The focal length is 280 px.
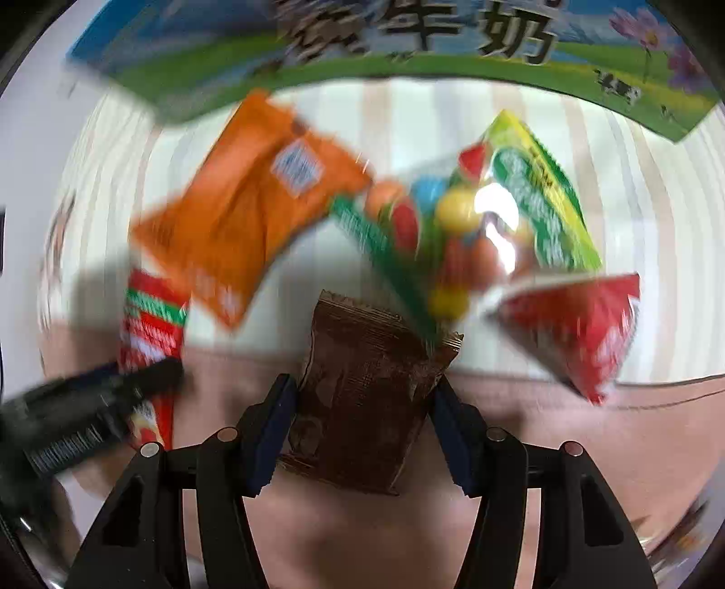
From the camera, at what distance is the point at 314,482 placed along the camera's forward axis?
119mm

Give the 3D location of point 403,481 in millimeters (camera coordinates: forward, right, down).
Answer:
(110, 19, 80)

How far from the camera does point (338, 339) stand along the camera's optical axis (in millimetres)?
110

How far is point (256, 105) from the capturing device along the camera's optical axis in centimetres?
10.7

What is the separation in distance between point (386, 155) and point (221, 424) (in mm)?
155

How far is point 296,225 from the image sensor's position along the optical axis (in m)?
0.111

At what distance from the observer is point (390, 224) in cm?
10.1

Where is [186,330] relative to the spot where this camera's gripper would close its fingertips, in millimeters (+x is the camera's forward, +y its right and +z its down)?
(2, -97, -24)

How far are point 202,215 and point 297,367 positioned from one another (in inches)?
3.36

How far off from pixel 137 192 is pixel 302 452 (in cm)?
20.1

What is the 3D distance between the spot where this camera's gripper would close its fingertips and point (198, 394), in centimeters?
9.3

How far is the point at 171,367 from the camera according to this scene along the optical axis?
12.2 cm

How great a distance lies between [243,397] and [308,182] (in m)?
0.105

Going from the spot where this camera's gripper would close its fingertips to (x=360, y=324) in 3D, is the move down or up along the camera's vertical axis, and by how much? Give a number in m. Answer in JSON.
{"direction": "up", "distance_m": 0.030}

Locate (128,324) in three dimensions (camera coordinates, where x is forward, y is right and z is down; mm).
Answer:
(138, -156, 11)

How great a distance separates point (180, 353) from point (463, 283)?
14.7 centimetres

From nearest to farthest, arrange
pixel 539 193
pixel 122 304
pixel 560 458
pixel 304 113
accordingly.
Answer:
pixel 560 458
pixel 539 193
pixel 304 113
pixel 122 304

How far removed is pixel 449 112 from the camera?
0.099 metres

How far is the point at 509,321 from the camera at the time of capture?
9.9 centimetres

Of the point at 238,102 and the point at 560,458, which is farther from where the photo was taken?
the point at 238,102

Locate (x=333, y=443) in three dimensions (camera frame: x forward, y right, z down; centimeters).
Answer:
(11.1, -1.2, 5.9)

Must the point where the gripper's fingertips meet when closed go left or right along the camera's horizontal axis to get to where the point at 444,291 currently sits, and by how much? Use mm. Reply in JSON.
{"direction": "right", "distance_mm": 29}

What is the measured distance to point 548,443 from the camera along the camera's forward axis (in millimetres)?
96

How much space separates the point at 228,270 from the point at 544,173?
0.477 feet

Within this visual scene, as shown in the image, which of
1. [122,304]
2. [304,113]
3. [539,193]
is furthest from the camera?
[122,304]

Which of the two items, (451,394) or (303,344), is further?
(303,344)

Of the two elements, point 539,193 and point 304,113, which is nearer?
point 539,193
